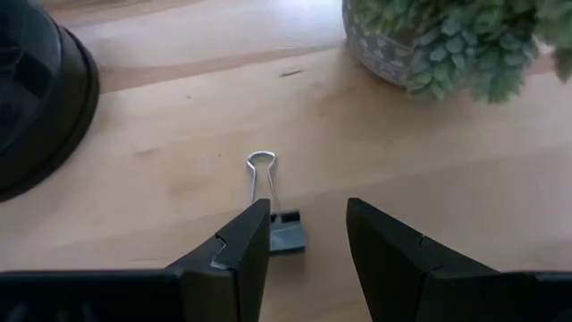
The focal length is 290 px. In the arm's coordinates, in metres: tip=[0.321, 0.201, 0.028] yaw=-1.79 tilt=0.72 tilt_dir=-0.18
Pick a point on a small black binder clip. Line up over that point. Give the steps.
Small black binder clip: at (284, 234)
Spot straight below the gripper: (310, 228)
Gap right in the picture ≈ -0.012 m
Gap up in the picture ≈ -0.004 m
Picture right, in the arm's axes = (cos(yaw), sin(yaw)) = (cos(-1.79), sin(-1.79)) = (-0.217, -0.976)
Picture up, in the arm's axes = (-sin(yaw), cos(yaw)) = (0.976, -0.217)
Move = gap right · picture right + gap up · picture up = -0.012 · (-0.217, -0.976) + (-0.004) · (0.976, -0.217) = (-0.001, 0.013) m
Target = tip + move = (0.321, 0.201) + (-0.001, 0.013) = (0.320, 0.214) m
Distance to move = √((-0.001)² + 0.013²) = 0.013 m
Lined up already (within 0.02 m)? 0.013 < 0.02, so yes
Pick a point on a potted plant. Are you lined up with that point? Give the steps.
Potted plant: at (447, 45)
Spot straight below the gripper: (310, 228)
Gap right in the picture ≈ 0.045 m
Gap up in the picture ≈ 0.052 m
Picture right, in the arm's axes = (cos(yaw), sin(yaw)) = (cos(-1.79), sin(-1.79)) = (-0.217, -0.976)
Picture up, in the arm's axes = (-sin(yaw), cos(yaw)) = (0.976, -0.217)
Move = gap right · picture right + gap up · picture up = 0.045 · (-0.217, -0.976) + 0.052 · (0.976, -0.217) = (0.041, -0.055) m
Target = tip + move = (0.321, 0.201) + (0.041, -0.055) = (0.362, 0.146) m
Distance to move = √(0.041² + (-0.055)²) = 0.069 m
Lined up (within 0.02 m)? 0.069 ≥ 0.02, so no
